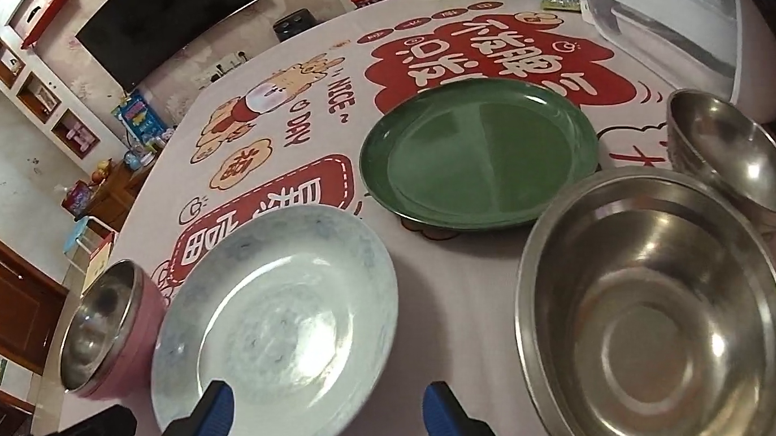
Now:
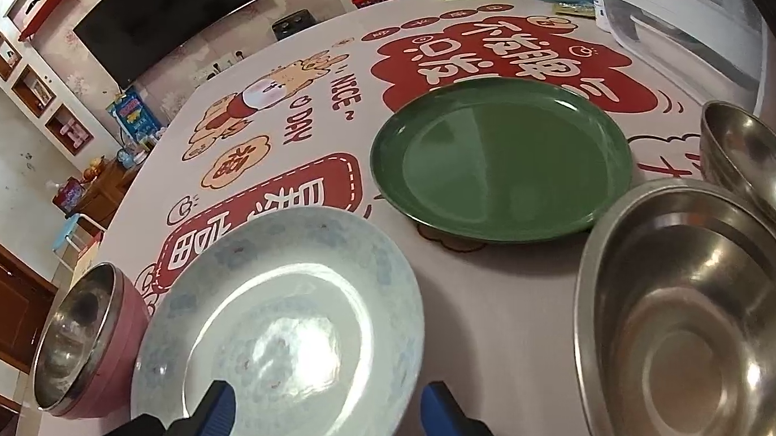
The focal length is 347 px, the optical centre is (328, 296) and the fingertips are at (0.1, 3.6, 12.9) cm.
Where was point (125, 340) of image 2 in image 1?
[145, 327]
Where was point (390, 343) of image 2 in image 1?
[374, 319]
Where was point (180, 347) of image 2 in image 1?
[194, 332]
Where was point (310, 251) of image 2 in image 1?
[308, 243]
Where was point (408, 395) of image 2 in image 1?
[385, 360]
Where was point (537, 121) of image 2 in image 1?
[514, 117]
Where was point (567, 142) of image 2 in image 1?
[541, 137]
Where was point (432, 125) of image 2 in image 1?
[417, 126]
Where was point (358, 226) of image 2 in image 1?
[347, 220]
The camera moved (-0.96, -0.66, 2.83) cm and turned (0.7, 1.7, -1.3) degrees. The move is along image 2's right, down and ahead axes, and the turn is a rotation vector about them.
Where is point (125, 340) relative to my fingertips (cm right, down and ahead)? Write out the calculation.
In image 1: (145, 327)
Lens distortion: too large to triangulate
Estimated depth ~ 18.9 cm
Right of the camera ~ -12.7 cm
Down from the camera ~ 2.8 cm
Offset = (right, down, depth) - fingertips = (-12.7, 2.8, 18.9) - (0.1, 3.6, 12.9) = (-12.8, -0.8, 6.0) cm
Would closing now pinch that exact spot? no
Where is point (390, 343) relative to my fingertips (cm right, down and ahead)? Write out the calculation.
In image 1: (374, 319)
Lens distortion: small
Without the rotation = (374, 319) rotated by (-0.7, -1.7, 1.3) degrees = (363, 324)
Disparity in x = 363 - 390 = -27 px
Pixels from centre = 363 - 328 = 35 px
Depth = (focal length * move right - pixels from centre * move ahead) / disparity = (347 * (-0.96) - 35 * 2.83) / (-27) = (-333.12 - 99.05) / (-27) = -432.17 / (-27) = 16.0 cm
Right of the camera = (x - centre x) * depth / focal length = (390 - 328) * 16.0 / 347 = 2.9 cm
Down from the camera = (y - centre y) * depth / focal length = (343 - 296) * 16.0 / 347 = 2.2 cm
Offset = (right, down, depth) - fingertips = (2.9, 2.2, 16.0) - (0.1, 3.6, 12.9) = (2.8, -1.4, 3.1) cm
Would closing now pinch that exact spot? no
